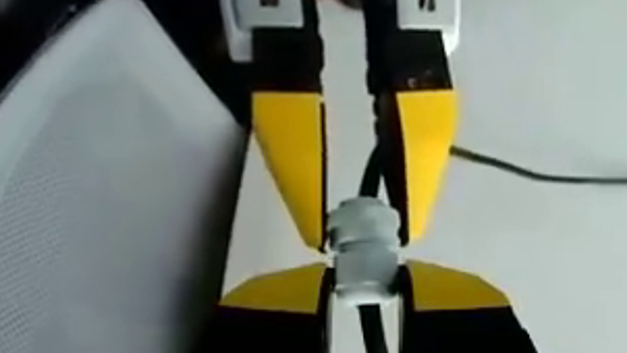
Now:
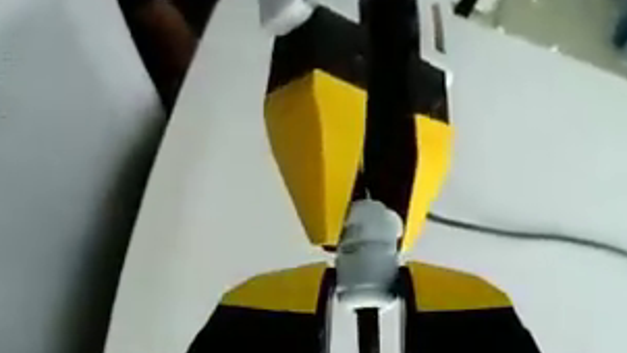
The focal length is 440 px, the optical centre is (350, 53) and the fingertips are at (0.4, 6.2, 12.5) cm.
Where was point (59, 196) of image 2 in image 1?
[151, 237]
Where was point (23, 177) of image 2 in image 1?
[112, 227]
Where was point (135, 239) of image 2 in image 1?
[229, 268]
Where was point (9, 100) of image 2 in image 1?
[81, 159]
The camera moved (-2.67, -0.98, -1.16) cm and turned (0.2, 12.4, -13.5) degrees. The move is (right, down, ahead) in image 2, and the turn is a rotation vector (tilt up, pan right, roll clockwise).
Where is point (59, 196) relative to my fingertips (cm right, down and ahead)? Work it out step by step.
Match in image 1: (151, 237)
Lens distortion: too large to triangulate
Depth ~ 26.4 cm
Right of the camera ~ -21.8 cm
Down from the camera ~ 10.7 cm
Offset = (right, down, depth) - fingertips = (-21.8, 10.7, 26.4) - (0.4, 6.2, 12.5) = (-22.2, 4.5, 13.9) cm
Would closing now pinch that exact spot? no
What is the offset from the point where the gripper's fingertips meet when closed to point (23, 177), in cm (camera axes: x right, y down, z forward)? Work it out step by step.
Match in image 1: (112, 227)
Lens distortion: too large to triangulate
Depth ~ 23.4 cm
Right of the camera ~ -22.6 cm
Down from the camera ~ 8.6 cm
Offset = (right, down, depth) - fingertips = (-22.6, 8.6, 23.4) - (0.4, 6.2, 12.5) = (-23.0, 2.4, 10.9) cm
Would closing now pinch that exact spot? no
